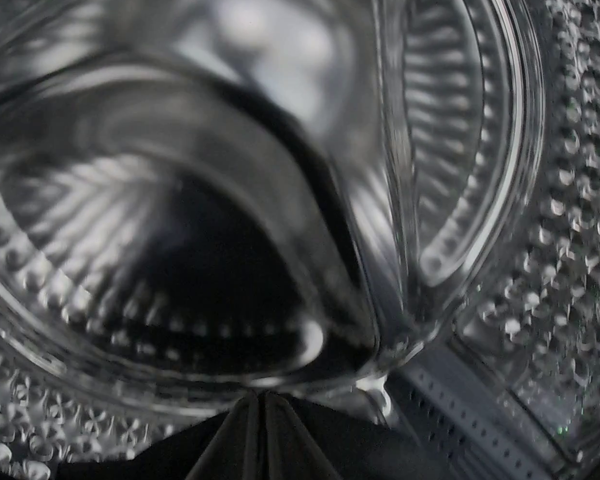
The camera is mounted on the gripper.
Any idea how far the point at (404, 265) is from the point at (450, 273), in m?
0.070 m.

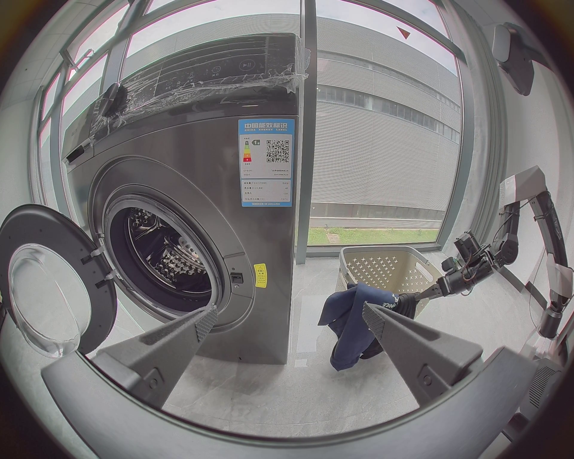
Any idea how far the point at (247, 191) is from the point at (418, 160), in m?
1.356 m.

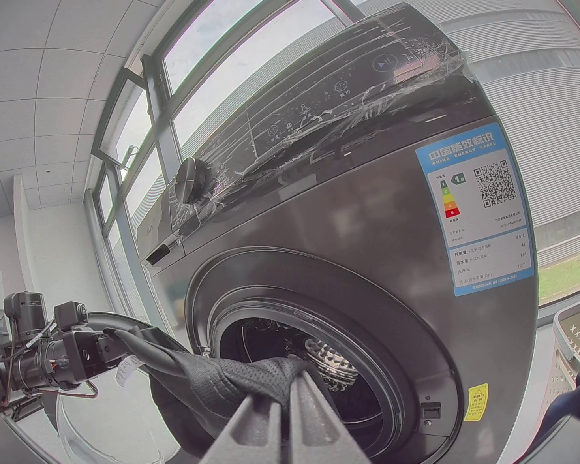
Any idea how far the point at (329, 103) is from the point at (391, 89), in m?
0.047 m.

